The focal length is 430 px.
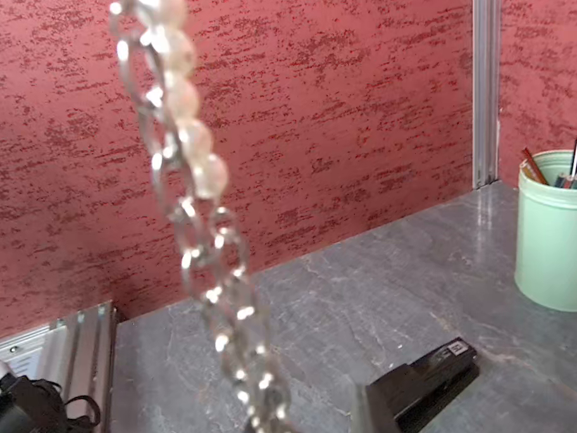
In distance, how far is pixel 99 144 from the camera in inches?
24.35

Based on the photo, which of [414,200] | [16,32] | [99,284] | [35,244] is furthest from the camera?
[414,200]

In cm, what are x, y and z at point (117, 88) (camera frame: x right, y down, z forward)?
(-23.8, -17.0, 59.6)

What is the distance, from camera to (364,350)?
533 millimetres

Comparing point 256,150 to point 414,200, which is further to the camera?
point 414,200

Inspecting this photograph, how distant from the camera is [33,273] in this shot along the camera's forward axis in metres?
0.666

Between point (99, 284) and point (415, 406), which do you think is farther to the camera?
point (99, 284)

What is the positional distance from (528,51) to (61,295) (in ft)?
2.750

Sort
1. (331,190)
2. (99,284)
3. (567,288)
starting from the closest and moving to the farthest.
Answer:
(567,288)
(99,284)
(331,190)

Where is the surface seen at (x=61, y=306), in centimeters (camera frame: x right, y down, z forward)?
(-35.0, 12.6, 70.1)

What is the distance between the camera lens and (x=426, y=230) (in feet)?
2.335

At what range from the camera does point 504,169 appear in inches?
32.01

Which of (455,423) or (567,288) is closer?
(455,423)

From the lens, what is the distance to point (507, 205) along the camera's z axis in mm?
726

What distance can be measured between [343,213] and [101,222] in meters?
0.407

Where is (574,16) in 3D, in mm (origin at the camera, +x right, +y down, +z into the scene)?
(419, -272, 570)

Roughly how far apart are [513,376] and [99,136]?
59.6cm

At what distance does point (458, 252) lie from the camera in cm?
64.9

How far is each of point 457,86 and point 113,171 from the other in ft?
2.009

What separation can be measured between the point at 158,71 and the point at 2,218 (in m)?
0.673

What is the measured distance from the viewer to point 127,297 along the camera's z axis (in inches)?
28.70

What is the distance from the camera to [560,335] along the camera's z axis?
49.1 centimetres

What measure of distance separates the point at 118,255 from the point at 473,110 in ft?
2.235
